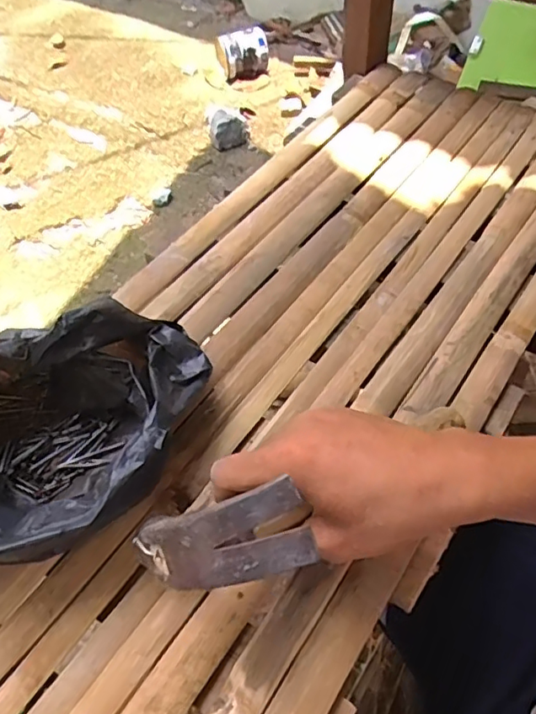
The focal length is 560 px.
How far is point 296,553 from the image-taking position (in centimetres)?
23.8

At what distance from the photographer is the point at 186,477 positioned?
0.388 meters

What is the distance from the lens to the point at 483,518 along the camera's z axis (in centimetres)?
27.7

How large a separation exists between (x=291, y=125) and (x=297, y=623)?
1.335 meters

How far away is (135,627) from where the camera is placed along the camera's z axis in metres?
0.331

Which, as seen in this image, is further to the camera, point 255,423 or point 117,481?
point 255,423

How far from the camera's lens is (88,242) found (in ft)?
4.023

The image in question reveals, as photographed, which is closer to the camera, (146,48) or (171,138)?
(171,138)

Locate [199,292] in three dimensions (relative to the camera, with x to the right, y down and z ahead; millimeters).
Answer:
(-61, -57, 493)

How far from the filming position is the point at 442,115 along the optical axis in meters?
0.614

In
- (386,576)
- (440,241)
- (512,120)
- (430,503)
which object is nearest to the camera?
(430,503)

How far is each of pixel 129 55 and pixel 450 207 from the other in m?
1.489

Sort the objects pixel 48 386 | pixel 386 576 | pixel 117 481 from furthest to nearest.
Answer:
1. pixel 48 386
2. pixel 386 576
3. pixel 117 481

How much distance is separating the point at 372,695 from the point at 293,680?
0.455m

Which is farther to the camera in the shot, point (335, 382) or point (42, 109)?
point (42, 109)

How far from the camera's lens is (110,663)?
0.322 m

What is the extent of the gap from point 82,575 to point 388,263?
353 mm

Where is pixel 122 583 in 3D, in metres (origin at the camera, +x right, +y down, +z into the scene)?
(-0.092, 0.145, 0.356)

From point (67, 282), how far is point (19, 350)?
851 millimetres

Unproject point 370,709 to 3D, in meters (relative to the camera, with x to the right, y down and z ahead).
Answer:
(0.123, 0.425, 0.674)

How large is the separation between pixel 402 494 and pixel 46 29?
2.040 m

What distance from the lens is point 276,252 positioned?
51.7 centimetres

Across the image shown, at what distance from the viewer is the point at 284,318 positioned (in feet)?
1.540
